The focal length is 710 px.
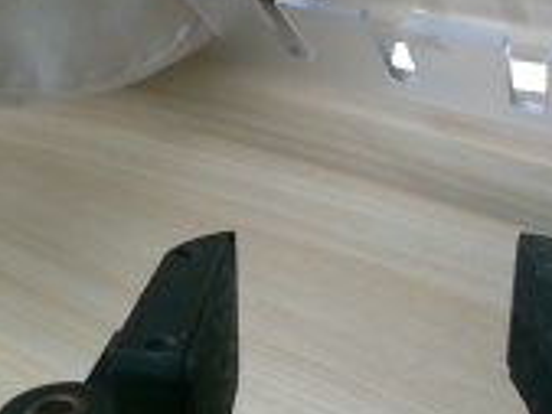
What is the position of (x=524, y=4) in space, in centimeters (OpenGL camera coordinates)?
(8.5, 6.9, -24.2)

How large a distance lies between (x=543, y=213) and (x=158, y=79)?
0.17 metres

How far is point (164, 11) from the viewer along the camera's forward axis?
0.781 feet

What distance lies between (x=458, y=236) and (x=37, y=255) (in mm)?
186

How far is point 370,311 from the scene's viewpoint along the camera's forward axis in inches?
9.50

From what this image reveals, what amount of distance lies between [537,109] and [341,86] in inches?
2.96

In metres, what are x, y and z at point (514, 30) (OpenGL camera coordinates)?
(0.082, 0.060, -0.242)

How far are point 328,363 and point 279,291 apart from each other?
0.107 ft

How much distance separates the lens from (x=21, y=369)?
1.003ft

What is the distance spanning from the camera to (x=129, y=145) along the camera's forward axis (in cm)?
30.8

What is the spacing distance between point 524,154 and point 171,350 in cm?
18.6

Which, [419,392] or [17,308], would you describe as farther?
[17,308]

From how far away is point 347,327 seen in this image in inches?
9.61

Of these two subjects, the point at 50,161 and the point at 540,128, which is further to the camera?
the point at 50,161

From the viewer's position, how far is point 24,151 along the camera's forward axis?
13.22 inches

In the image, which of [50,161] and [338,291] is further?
[50,161]

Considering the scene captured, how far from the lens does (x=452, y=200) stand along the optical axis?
238 millimetres

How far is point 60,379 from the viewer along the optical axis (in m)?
0.29

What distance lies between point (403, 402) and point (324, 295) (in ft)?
0.15

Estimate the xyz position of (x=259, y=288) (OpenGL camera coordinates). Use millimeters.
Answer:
(-6, -31, -263)

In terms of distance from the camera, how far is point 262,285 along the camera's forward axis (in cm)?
26.3
